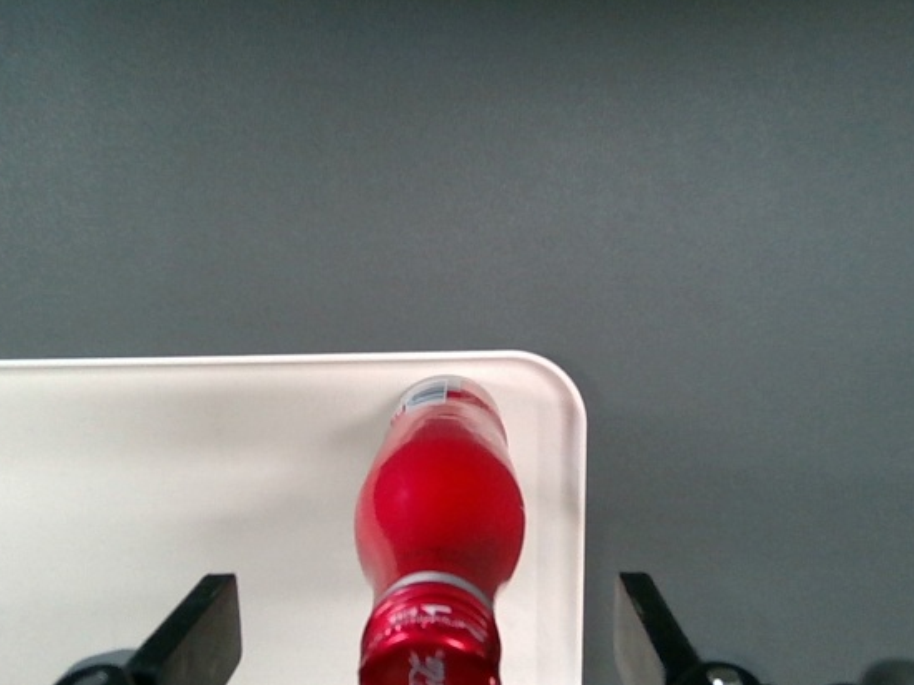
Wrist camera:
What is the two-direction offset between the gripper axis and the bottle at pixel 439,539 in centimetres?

0.5 centimeters to the right, then 1.3 centimeters up

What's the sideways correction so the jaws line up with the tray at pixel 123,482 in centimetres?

14.7 centimeters to the left

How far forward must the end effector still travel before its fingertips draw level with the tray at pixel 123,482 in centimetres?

13.7 centimeters

